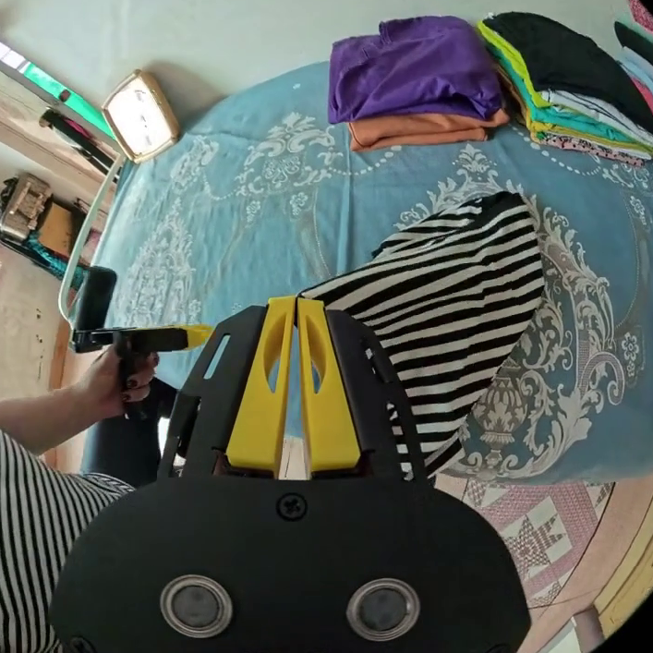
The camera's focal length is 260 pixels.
> Would you say the spot at pixel (185, 490) sits under 6.5 cm away from the camera?
Yes
> please estimate depth for the spot at pixel (284, 501)
(in centimeters)
Roughly 4.9 cm
> How far apart are the spot at pixel (239, 251) and the spot at pixel (149, 307) in real space, point to point? (in centimeters)
Roughly 29.7 cm
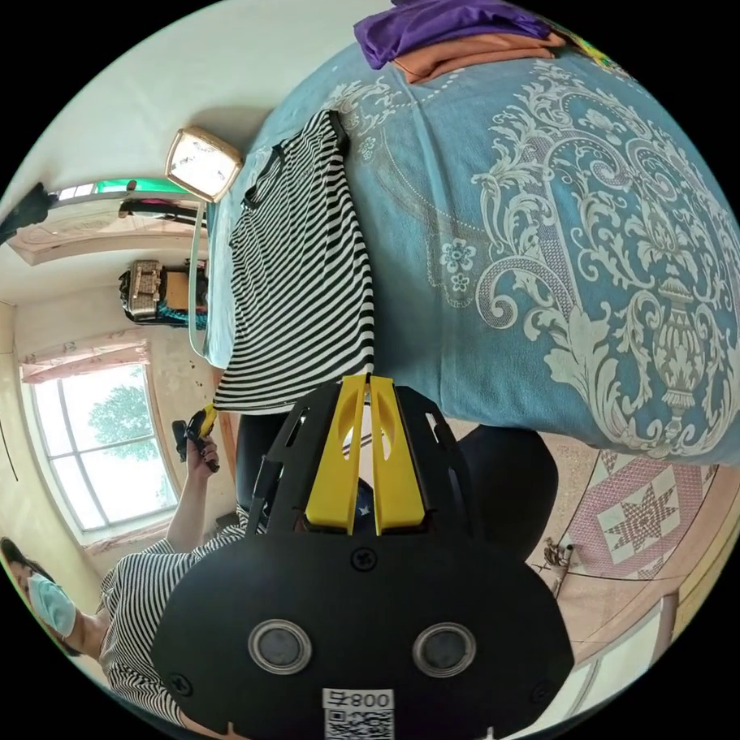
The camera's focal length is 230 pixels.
> Would you say the spot at pixel (390, 218) sits under 60 cm away from the camera?
Yes
> please estimate depth for the spot at pixel (261, 435)
(in centimeters)
Roughly 45.9 cm
> How far apart are the spot at pixel (530, 288) and the spot at pixel (531, 244) in real space, point to point? (in centimeters)
Roughly 4.1 cm
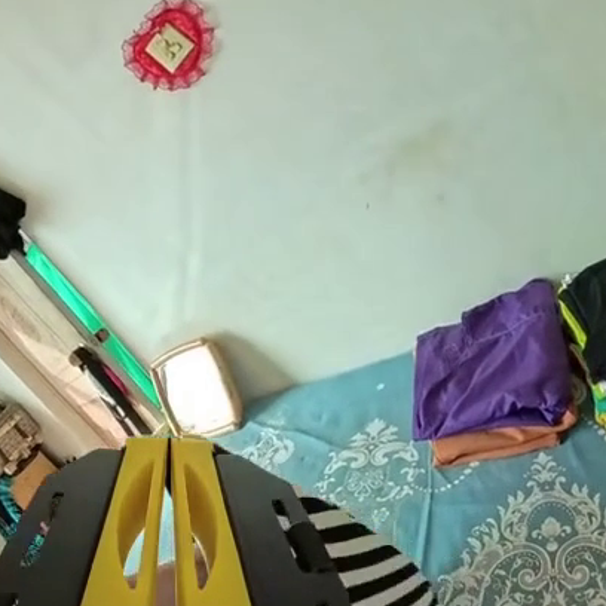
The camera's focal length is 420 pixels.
> Would you say the spot at pixel (383, 277) sits under 70 cm away from the camera?
No
> please estimate depth for the spot at pixel (367, 401)
(in centimeters)
Roughly 109.0 cm
> How far apart are the spot at pixel (383, 277) and the spot at pixel (83, 196) in real space, point to point? (in centimeters)
Roughly 97.8 cm
